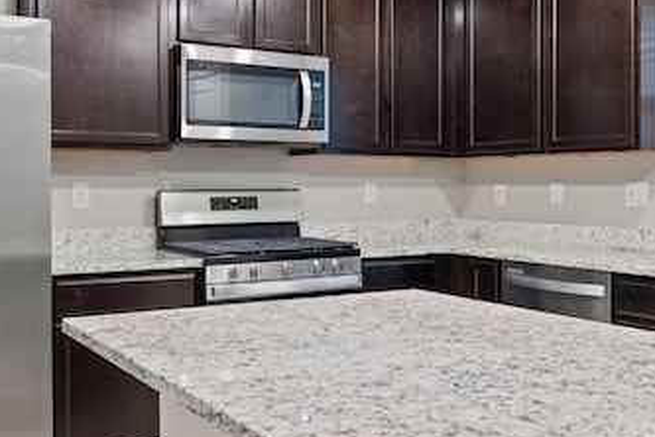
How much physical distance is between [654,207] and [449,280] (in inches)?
39.8

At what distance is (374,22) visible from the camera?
13.3ft

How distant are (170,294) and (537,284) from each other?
5.17 ft

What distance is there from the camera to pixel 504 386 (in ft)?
3.82

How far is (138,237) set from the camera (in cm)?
374

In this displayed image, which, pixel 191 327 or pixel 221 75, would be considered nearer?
pixel 191 327

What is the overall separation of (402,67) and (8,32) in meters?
2.09

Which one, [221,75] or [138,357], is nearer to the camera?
[138,357]

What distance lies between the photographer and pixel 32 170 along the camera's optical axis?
2.74 meters

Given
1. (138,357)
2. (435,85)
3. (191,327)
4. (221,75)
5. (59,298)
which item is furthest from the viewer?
(435,85)

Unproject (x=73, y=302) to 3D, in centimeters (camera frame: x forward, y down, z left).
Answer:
(303, 31, 95)

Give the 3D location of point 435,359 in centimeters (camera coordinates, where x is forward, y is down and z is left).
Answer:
(136, 23, -18)

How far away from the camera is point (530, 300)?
3.58 meters

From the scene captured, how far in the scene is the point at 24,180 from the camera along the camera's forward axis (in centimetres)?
272

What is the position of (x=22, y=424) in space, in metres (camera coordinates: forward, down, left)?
(2.78, 0.70, 1.04)

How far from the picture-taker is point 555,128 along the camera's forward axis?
3753 millimetres

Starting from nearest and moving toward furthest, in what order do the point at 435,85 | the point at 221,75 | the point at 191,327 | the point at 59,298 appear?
1. the point at 191,327
2. the point at 59,298
3. the point at 221,75
4. the point at 435,85

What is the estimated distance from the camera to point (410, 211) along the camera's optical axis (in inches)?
181

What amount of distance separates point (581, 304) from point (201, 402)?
8.29 feet

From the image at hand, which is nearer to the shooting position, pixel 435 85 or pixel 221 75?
pixel 221 75

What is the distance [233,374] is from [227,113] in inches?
96.8

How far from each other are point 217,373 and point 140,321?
20.0 inches

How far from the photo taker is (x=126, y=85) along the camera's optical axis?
11.2ft
